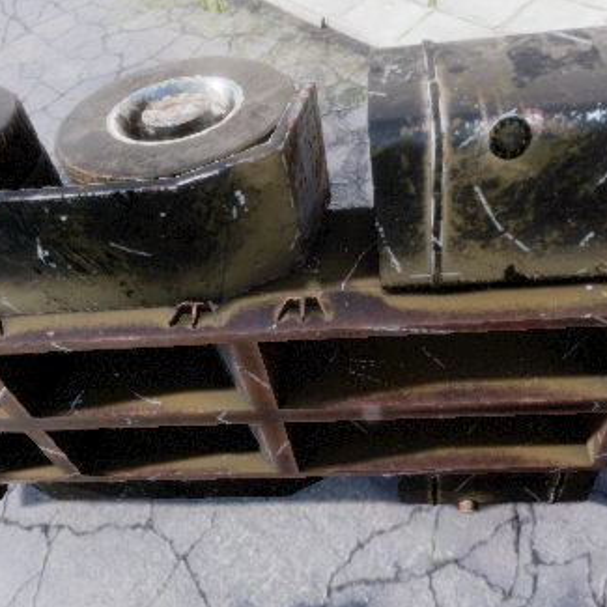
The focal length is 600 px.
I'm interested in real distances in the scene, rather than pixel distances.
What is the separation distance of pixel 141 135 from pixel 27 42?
725cm

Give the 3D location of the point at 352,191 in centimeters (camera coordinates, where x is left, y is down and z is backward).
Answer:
(-54, -118, -647)

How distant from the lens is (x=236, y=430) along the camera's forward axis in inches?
162

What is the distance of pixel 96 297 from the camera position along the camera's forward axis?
10.3 feet

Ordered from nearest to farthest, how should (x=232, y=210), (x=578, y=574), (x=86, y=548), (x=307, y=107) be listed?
(x=232, y=210) < (x=307, y=107) < (x=578, y=574) < (x=86, y=548)

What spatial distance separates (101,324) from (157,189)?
0.86 m

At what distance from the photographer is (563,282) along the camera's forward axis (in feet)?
9.19

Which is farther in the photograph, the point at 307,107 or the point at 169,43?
the point at 169,43

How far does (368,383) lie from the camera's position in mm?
3352

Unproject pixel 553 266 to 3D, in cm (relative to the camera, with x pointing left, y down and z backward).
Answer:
(-115, -16, -269)

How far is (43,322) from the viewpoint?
3186 mm

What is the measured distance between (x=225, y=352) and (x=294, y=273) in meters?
0.55

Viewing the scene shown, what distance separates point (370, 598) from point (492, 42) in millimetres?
3583

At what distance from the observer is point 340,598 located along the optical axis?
4.15 metres

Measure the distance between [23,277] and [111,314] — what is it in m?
0.45

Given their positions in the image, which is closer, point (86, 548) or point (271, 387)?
point (271, 387)

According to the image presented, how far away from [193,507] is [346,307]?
2671 mm

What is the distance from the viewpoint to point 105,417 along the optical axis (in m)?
3.51

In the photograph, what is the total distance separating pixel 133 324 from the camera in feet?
10.1

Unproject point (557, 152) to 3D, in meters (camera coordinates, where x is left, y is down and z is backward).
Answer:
(-0.99, -0.58, -2.30)

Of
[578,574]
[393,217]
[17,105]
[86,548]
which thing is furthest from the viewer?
[86,548]

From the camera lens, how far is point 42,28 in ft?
31.1

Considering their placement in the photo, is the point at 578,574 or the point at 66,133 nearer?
the point at 66,133
